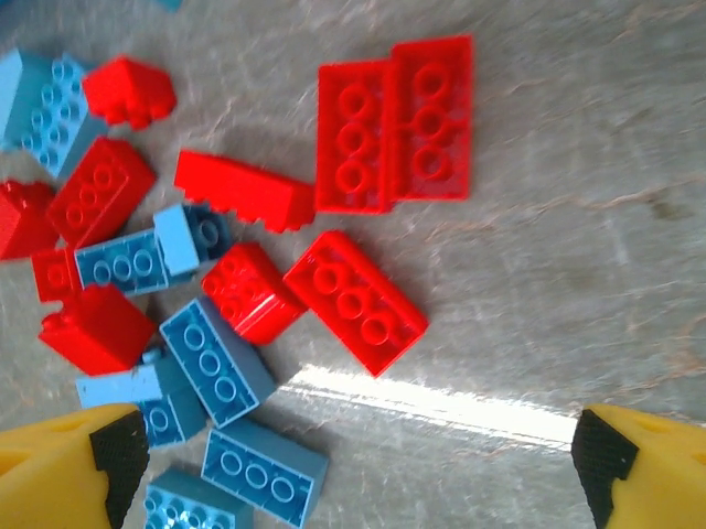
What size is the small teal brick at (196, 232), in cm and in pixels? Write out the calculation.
Real size ≈ 3.6 cm
Endpoints: (160, 245), (226, 223)
Size in the image = √((226 - 160)² + (245 - 223)²) = 70 px
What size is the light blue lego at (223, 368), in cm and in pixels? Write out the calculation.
Real size ≈ 6.4 cm
Endpoints: (186, 306), (249, 410)
Size in the image = √((249 - 186)² + (410 - 306)²) = 122 px
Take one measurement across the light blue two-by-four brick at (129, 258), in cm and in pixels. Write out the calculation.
Real size ≈ 3.3 cm
Endpoints: (123, 236), (140, 293)
Size in the image = √((140 - 123)² + (293 - 236)²) = 59 px
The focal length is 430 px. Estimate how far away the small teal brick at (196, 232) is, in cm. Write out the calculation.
Depth = focal length · real size / size in the image = 430 · 3.6 / 70 = 22.1 cm
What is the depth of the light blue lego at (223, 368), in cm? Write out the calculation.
Depth = focal length · real size / size in the image = 430 · 6.4 / 122 = 22.6 cm
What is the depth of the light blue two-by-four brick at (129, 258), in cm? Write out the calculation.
Depth = focal length · real size / size in the image = 430 · 3.3 / 59 = 24.1 cm
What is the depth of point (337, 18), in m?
0.205
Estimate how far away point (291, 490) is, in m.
0.226
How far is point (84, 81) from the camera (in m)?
0.222
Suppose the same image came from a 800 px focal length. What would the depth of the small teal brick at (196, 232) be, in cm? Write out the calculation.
Depth = focal length · real size / size in the image = 800 · 3.6 / 70 = 41.1 cm
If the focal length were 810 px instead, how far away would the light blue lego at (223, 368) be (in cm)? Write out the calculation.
Depth = focal length · real size / size in the image = 810 · 6.4 / 122 = 42.5 cm
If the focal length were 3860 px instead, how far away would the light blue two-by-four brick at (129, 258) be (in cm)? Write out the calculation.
Depth = focal length · real size / size in the image = 3860 · 3.3 / 59 = 215.9 cm
